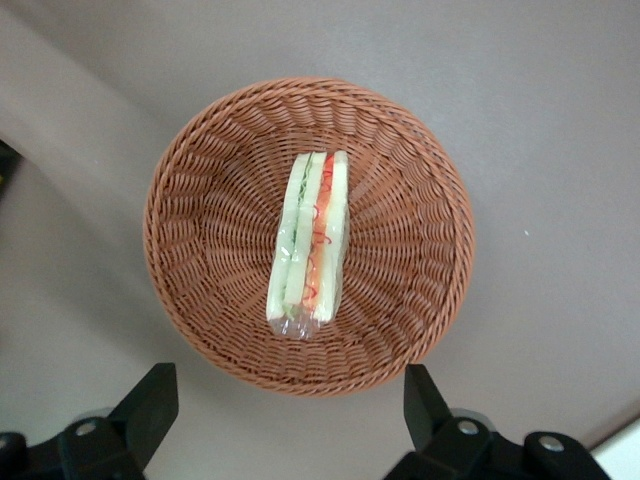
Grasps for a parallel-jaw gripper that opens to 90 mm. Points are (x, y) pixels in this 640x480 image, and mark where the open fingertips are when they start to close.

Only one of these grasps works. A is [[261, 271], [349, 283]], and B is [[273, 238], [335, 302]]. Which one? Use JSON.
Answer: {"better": "A", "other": "slips"}

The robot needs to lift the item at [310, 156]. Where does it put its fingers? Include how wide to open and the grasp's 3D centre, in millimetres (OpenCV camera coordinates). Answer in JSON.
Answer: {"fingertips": [[260, 268], [350, 273]], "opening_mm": 69, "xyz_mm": [-13, 20, 297]}

